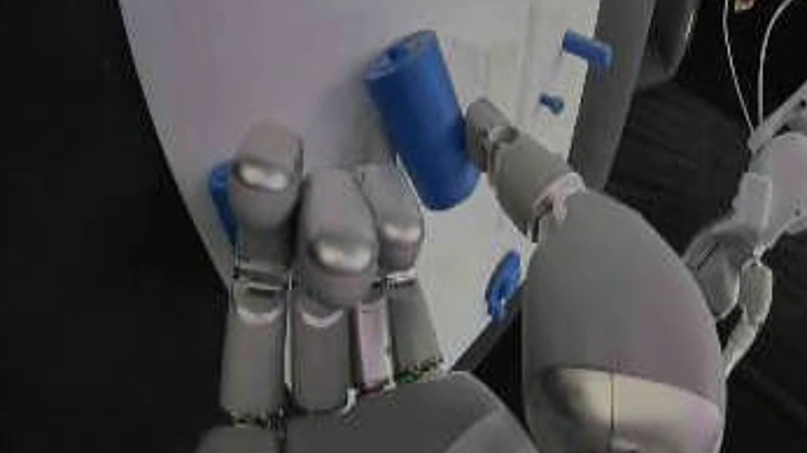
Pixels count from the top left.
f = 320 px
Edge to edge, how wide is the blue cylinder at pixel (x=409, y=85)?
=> ~34 millimeters.
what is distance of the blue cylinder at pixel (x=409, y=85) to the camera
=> ~123 millimeters.
